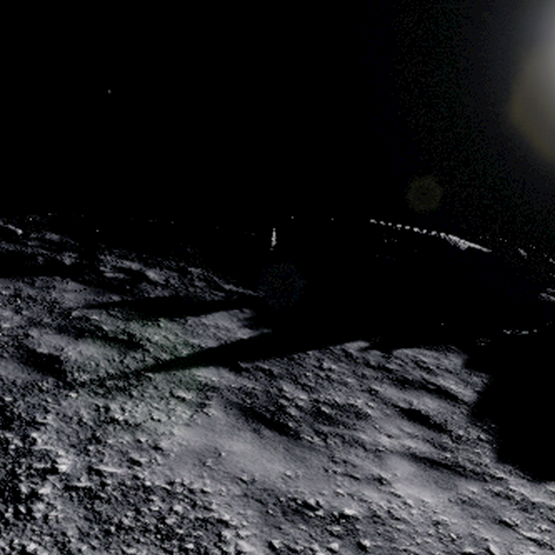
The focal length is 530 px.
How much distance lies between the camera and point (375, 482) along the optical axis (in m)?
4.56

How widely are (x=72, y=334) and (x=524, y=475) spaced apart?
5345 mm

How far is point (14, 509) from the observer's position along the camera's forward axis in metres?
3.71

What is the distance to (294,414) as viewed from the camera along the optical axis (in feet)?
19.2

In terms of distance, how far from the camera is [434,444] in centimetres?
568

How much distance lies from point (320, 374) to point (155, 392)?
2.20m

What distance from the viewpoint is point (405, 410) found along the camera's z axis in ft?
21.1

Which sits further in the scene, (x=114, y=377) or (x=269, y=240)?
(x=269, y=240)

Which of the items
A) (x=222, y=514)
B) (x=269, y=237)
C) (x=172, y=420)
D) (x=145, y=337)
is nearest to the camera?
(x=222, y=514)

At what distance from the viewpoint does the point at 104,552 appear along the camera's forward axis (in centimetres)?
340

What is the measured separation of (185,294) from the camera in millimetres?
9556

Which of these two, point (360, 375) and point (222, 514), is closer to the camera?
point (222, 514)

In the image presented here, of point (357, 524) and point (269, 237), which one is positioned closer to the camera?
point (357, 524)

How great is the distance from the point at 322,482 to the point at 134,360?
116 inches

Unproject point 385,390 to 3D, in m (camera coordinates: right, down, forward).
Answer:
(1.45, 1.47, 6.92)

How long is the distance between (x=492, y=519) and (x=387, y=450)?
4.18ft

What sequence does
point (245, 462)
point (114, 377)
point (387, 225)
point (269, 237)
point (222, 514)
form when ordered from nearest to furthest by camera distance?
point (222, 514) < point (245, 462) < point (114, 377) < point (269, 237) < point (387, 225)

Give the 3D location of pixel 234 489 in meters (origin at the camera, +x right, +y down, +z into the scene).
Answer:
(-0.28, 1.55, 4.18)

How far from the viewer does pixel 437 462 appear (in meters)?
5.19

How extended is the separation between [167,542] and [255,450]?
1.40 metres

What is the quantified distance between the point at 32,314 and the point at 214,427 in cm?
339

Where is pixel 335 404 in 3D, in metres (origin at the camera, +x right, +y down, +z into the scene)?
(0.72, 1.46, 6.28)

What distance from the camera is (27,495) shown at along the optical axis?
3.86 metres
